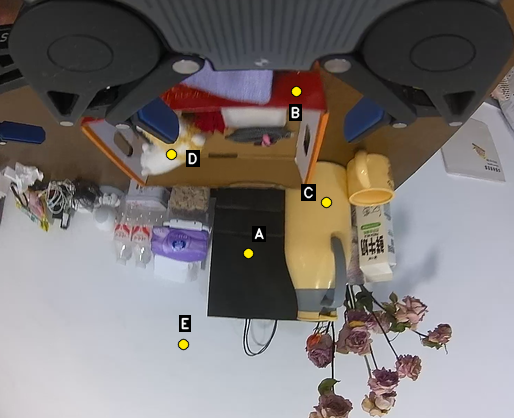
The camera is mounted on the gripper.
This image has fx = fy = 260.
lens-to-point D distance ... 14.2 inches
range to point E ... 24.8 inches
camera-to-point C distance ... 19.1 inches
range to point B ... 10.7 inches
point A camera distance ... 23.8 inches
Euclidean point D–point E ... 21.1 inches
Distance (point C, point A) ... 9.0 inches
